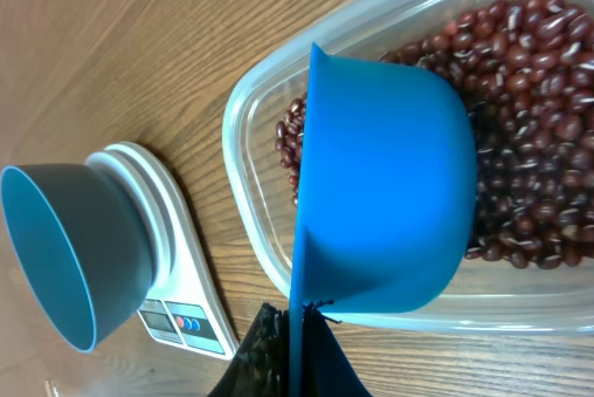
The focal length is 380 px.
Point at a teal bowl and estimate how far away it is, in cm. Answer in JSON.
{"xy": [75, 228], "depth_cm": 26.4}
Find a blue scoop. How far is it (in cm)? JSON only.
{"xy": [387, 194], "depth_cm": 10.0}
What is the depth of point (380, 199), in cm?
9.9
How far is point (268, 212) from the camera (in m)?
0.185
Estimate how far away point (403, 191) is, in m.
0.100
